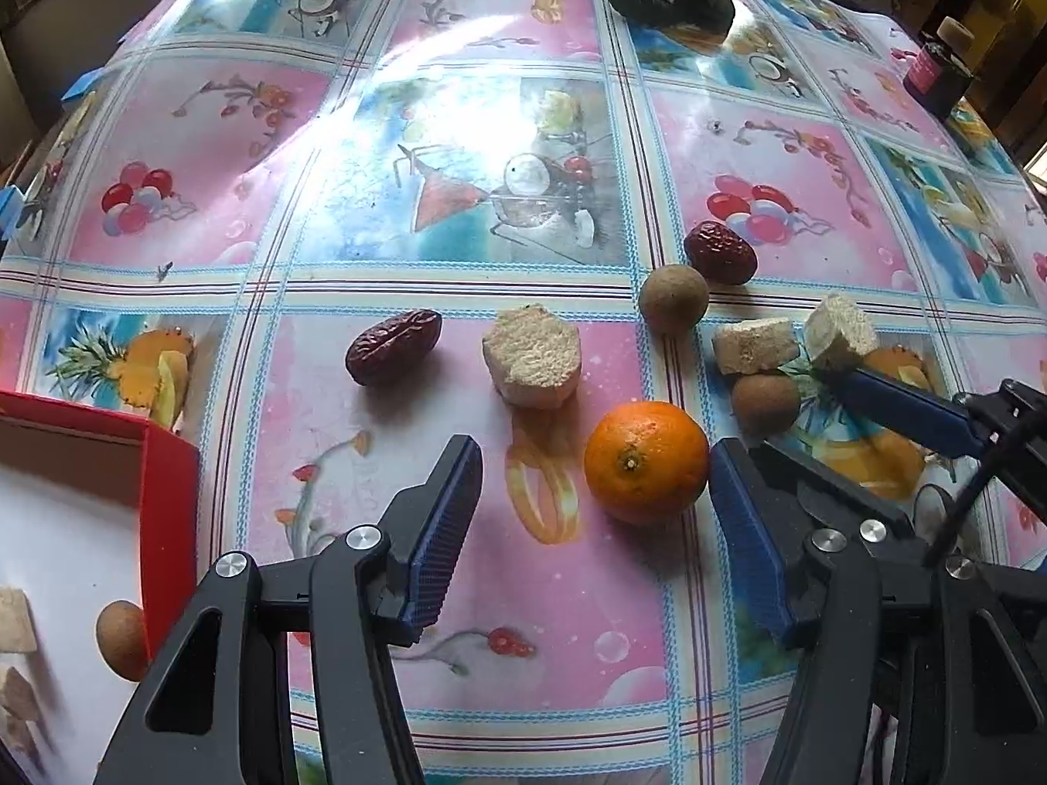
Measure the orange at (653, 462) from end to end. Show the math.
True size ≈ 3.2 cm
Edges: (583, 462), (707, 462)
Apparent size = 707 - 583 = 124 px
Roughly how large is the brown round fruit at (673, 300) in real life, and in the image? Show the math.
True size ≈ 2.3 cm
Edges: (673, 264), (673, 335)
Apparent size = 335 - 264 = 71 px
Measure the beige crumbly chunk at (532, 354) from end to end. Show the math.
True size ≈ 3.0 cm
Edges: (532, 305), (532, 407)
Apparent size = 407 - 305 = 102 px
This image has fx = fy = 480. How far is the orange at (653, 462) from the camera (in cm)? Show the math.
Distance = focal length · true size / apparent size = 480 · 3.2 / 124 = 12.4 cm
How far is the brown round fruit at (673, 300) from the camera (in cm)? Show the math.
Distance = focal length · true size / apparent size = 480 · 2.3 / 71 = 15.5 cm
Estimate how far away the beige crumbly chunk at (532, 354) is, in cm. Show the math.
Distance = focal length · true size / apparent size = 480 · 3.0 / 102 = 14.1 cm
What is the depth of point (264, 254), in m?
0.153
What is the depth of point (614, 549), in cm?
12.8
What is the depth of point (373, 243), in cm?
16.2
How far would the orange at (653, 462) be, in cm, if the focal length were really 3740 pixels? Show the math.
Distance = focal length · true size / apparent size = 3740 · 3.2 / 124 = 96.5 cm
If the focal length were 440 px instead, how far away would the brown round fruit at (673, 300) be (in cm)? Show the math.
Distance = focal length · true size / apparent size = 440 · 2.3 / 71 = 14.3 cm
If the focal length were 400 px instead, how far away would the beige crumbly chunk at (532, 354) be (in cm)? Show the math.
Distance = focal length · true size / apparent size = 400 · 3.0 / 102 = 11.8 cm
